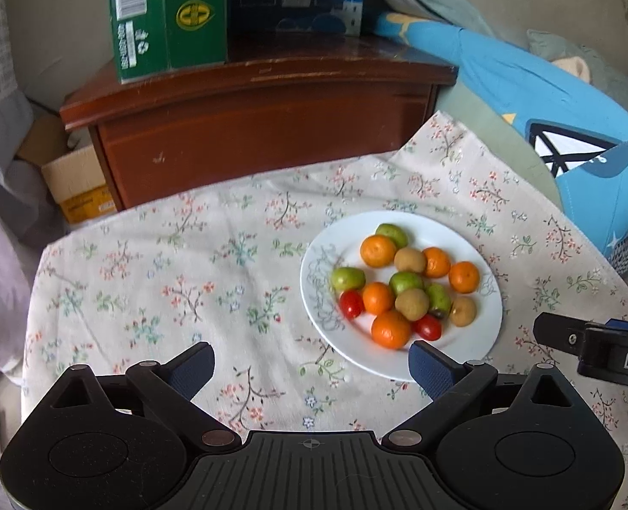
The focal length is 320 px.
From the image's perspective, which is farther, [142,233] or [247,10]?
[247,10]

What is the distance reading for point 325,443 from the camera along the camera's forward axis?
0.191 ft

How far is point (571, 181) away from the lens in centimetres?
25.7

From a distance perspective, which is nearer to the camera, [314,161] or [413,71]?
[413,71]

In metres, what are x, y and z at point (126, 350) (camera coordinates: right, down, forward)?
(-0.172, 0.086, 0.247)

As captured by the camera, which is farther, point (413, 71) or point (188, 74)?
point (413, 71)

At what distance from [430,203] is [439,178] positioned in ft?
0.192

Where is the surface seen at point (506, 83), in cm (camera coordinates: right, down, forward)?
(23.7, -21.5, 30.0)

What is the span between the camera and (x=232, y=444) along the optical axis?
0.058m

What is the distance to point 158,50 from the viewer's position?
0.777 ft

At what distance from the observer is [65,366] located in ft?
0.736

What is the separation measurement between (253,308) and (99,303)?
16.9cm

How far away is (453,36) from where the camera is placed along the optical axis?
35.3 cm

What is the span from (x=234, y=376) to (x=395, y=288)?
15.9 cm

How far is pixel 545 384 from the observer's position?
0.075 m

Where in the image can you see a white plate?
(448, 243)

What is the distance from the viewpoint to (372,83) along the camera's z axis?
1.186ft

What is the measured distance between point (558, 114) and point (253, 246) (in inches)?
14.76
